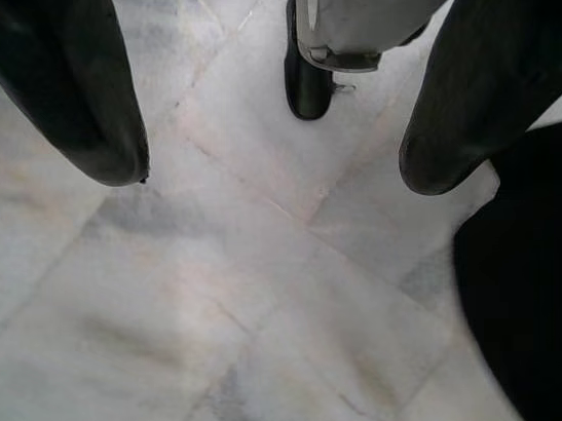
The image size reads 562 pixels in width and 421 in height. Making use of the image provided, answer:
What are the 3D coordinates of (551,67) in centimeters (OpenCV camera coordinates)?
(6.6, -3.5, 10.2)

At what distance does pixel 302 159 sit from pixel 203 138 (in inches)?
6.18

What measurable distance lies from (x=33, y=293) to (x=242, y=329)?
339 mm

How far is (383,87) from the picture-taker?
0.639 metres

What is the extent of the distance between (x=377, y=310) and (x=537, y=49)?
2.029 ft

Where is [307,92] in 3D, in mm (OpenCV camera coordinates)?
(39, -173, 604)

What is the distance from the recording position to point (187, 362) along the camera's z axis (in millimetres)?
665

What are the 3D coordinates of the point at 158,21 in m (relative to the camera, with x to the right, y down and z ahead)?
(-0.185, -0.286, 0.611)

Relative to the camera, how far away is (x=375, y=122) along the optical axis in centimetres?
64.4

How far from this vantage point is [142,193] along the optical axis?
0.638 m

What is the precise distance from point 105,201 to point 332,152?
364 millimetres

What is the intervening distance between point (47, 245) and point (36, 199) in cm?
7.4

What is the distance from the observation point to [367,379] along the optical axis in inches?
26.92

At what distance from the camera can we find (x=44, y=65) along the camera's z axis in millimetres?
101

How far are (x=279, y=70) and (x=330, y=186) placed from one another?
19.6 centimetres

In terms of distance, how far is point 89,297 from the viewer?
64.7 centimetres

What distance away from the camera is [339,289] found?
670 millimetres

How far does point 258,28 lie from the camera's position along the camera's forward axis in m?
0.625
